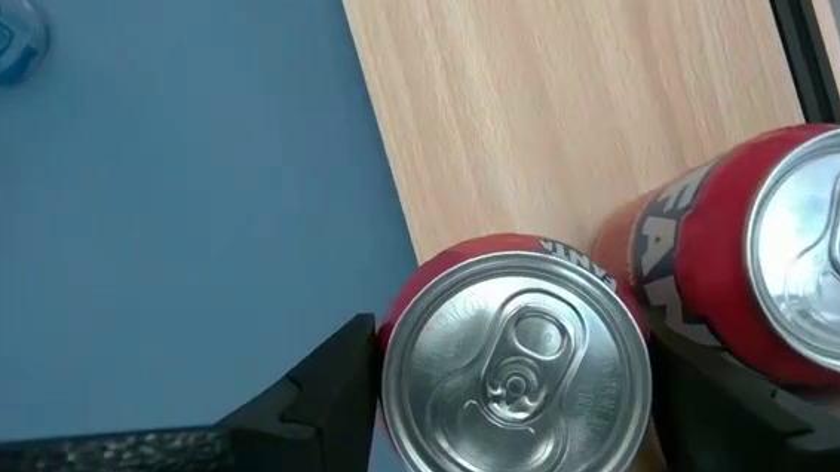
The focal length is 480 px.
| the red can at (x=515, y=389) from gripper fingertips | 18 mm. |
